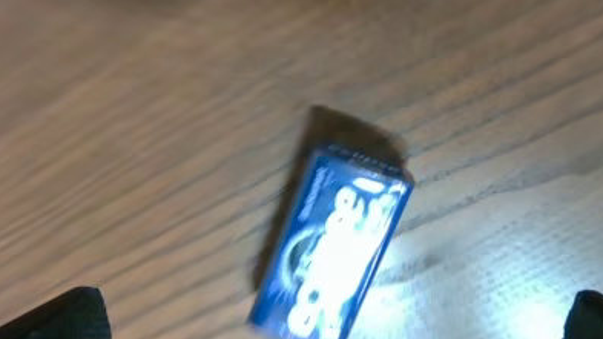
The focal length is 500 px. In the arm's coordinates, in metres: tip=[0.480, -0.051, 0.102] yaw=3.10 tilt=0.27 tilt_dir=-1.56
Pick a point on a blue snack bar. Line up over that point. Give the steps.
Blue snack bar: at (353, 190)
Spot straight below the gripper: (333, 187)
Gap right in the image ≈ 0.007 m
Gap up in the image ≈ -0.001 m
Image right, in the arm's axes = (cos(yaw), sin(yaw)) = (cos(3.10), sin(3.10)) = (-0.999, 0.042)
Image up, in the arm's axes = (-sin(yaw), cos(yaw)) = (-0.042, -0.999)
Move = gap right * image right + gap up * image up = 0.007 * (-0.999, 0.042) + (-0.001) * (-0.042, -0.999) = (-0.007, 0.001) m
Target = tip + move = (0.480, -0.051) + (-0.007, 0.001) = (0.473, -0.050) m
Distance to move = sqrt((-0.007)^2 + 0.001^2) = 0.007 m
Lined up before moving (within 0.02 m)? 0.007 < 0.02, so yes
